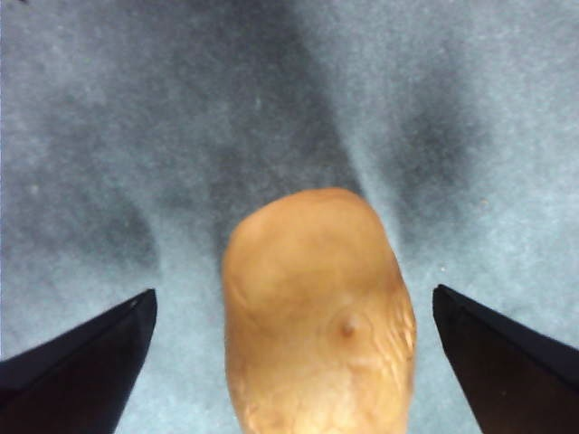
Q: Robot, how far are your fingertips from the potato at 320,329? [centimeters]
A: Estimated at 3.3 centimeters.
